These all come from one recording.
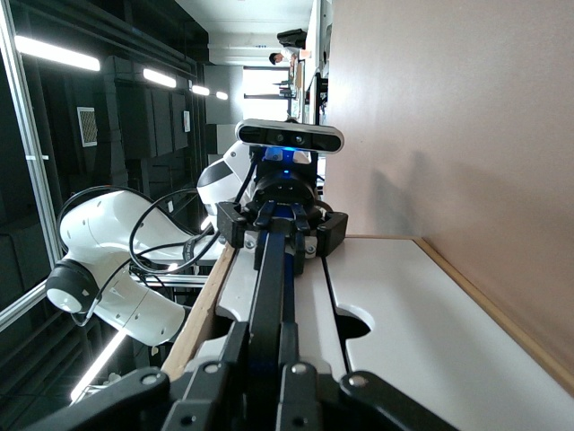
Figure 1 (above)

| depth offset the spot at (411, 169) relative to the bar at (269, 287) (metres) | 0.23 |
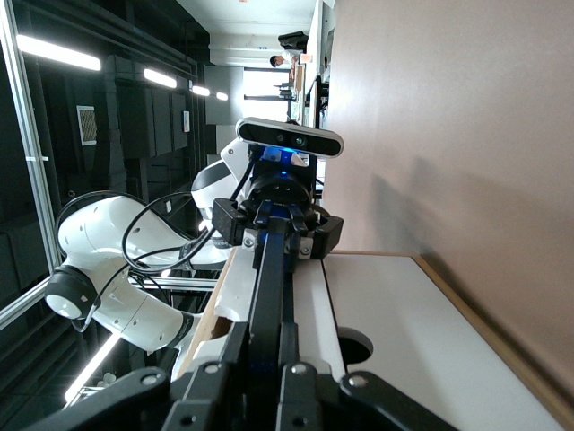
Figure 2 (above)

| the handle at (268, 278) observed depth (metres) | 0.19 |
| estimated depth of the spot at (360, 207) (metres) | 0.71 |
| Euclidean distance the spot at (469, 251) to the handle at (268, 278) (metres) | 0.18 |
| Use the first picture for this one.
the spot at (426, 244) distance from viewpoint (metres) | 0.35 |
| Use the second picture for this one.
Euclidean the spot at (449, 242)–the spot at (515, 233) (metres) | 0.09 |
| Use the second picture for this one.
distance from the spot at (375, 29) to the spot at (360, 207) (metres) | 0.33 |
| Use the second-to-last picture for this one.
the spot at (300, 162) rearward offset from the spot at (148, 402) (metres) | 0.26 |
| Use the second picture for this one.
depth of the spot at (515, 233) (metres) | 0.23 |
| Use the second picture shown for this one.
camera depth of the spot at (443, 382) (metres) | 0.19 |
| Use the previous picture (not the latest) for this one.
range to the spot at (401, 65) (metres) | 0.46 |
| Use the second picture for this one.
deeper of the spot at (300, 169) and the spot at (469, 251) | spot at (300, 169) |
